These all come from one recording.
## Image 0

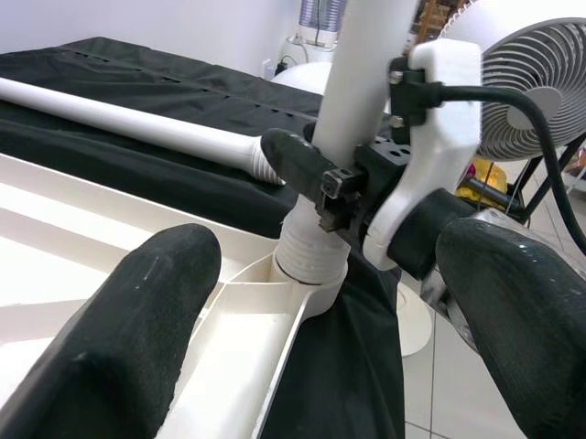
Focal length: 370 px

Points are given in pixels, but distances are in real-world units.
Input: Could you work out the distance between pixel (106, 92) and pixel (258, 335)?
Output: approx 19 inches
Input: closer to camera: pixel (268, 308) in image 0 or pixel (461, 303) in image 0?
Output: Pixel (461, 303) in image 0 is in front.
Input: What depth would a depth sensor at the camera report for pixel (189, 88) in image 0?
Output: The depth is 24 inches.
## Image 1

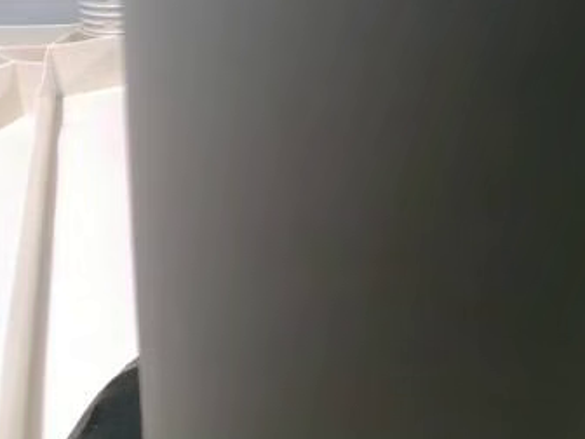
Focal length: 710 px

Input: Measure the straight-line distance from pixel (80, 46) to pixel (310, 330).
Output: The distance is about 20 inches.
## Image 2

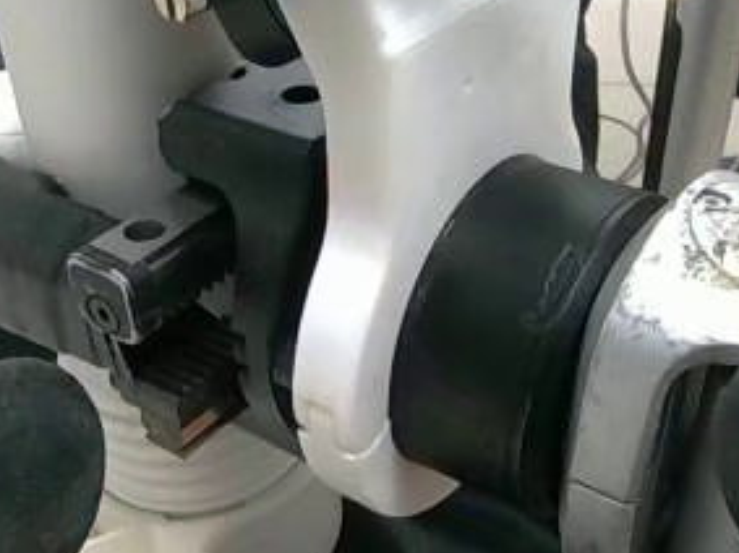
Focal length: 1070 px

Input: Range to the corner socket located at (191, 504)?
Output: I'd estimate 9 inches.
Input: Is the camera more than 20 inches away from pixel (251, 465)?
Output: No
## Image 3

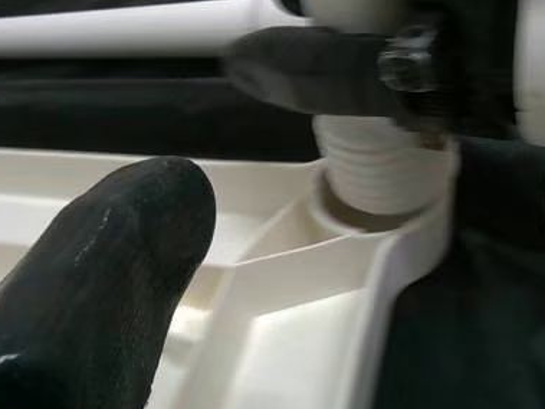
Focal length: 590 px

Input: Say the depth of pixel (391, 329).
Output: I'd say 10 inches.
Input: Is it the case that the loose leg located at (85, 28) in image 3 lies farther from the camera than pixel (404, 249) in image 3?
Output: Yes
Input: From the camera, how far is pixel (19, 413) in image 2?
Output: I'd estimate 3 inches.
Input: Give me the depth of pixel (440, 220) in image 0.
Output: It's 7 inches away.
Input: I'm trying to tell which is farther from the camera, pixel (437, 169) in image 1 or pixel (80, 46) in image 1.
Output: Pixel (80, 46) in image 1 is the farther one.
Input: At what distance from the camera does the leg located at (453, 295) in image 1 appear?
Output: Around 2 inches.
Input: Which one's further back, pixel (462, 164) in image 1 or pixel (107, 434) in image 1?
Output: I'd go with pixel (107, 434) in image 1.
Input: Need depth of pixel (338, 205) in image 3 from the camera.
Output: Roughly 10 inches.
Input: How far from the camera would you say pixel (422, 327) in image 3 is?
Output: It's 10 inches away.
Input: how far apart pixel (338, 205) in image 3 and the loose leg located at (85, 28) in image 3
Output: Straight line: 10 inches.
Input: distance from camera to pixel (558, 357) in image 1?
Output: That's 2 inches.
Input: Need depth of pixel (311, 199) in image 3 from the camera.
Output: About 11 inches.
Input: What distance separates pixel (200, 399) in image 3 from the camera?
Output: Its depth is about 9 inches.
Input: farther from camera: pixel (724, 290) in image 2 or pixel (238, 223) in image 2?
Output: Pixel (238, 223) in image 2, I'd say.
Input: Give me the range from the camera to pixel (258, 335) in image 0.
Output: The depth is 11 inches.
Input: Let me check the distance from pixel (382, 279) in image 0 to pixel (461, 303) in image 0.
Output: I'd say 10 inches.
